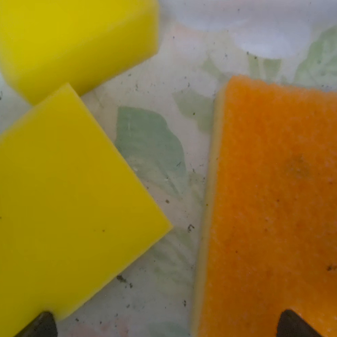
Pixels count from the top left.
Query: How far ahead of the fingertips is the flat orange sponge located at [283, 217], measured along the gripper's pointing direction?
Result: 2.4 cm ahead.
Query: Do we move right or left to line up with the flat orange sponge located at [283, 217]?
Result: Right, I think.
